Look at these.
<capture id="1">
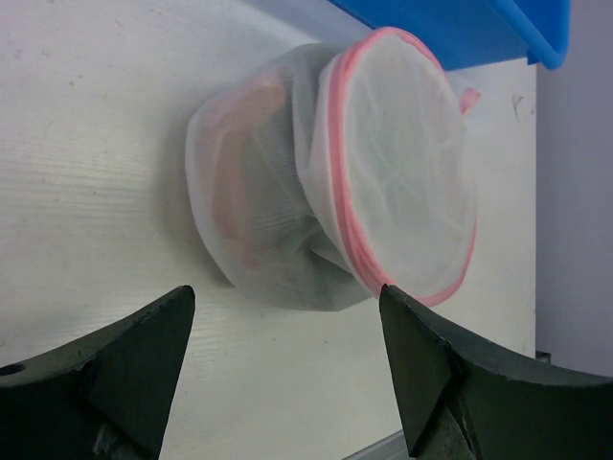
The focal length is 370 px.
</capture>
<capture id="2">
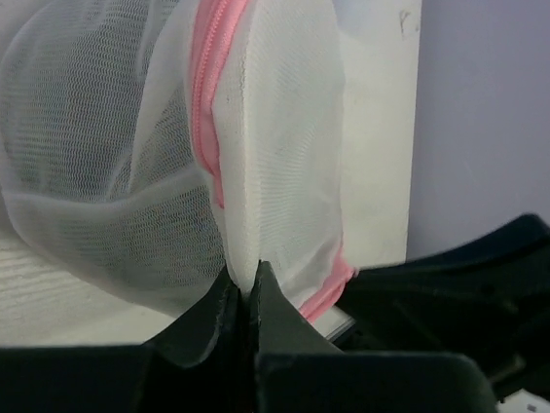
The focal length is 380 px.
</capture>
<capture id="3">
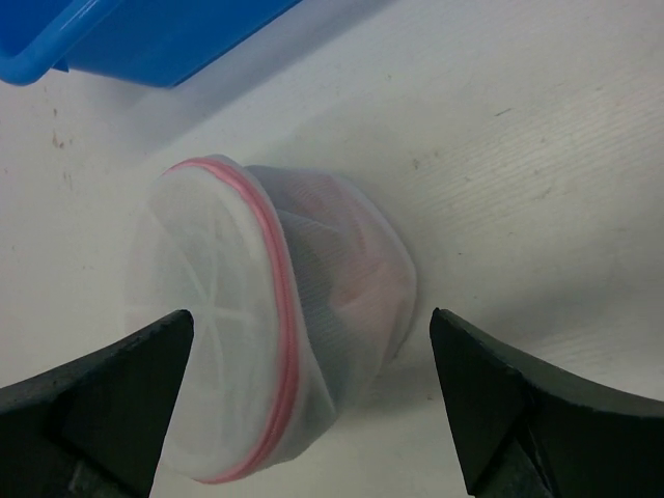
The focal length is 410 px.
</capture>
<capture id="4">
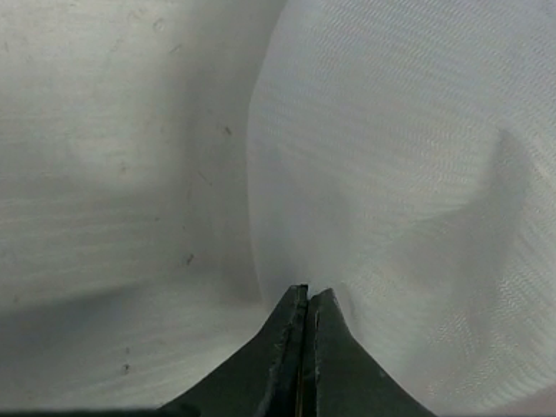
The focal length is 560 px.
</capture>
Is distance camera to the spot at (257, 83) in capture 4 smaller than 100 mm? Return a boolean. false
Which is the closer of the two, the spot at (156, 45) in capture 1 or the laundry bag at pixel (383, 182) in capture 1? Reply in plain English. The laundry bag at pixel (383, 182) in capture 1 is in front.
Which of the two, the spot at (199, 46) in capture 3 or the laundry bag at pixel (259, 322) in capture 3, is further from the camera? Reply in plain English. The spot at (199, 46) in capture 3 is the more distant one.
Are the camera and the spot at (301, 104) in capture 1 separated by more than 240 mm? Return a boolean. false
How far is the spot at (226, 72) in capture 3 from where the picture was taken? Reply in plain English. About 343 mm from the camera.
